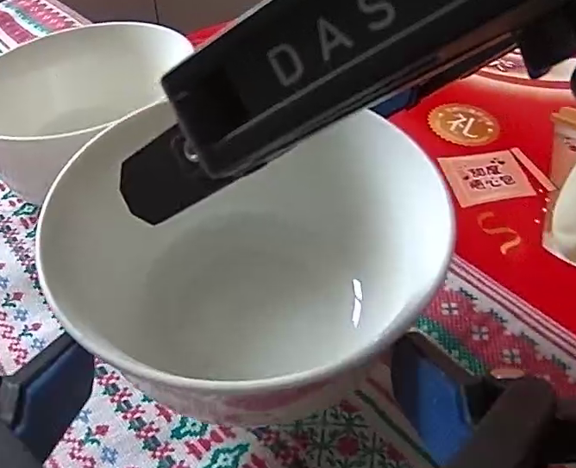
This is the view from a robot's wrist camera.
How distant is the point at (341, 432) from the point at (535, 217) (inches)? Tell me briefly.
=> 6.0 inches or so.
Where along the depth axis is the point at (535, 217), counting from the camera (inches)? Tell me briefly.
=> About 11.3 inches from the camera.
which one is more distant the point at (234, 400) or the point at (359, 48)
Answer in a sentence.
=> The point at (234, 400) is the more distant one.
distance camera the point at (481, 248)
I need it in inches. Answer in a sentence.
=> The camera is 10.7 inches from the point at (481, 248).
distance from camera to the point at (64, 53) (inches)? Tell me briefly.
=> 11.9 inches from the camera.
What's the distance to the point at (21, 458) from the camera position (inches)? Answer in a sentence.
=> It's 2.9 inches away.
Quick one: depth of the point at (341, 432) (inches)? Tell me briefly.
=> Close to 7.6 inches.
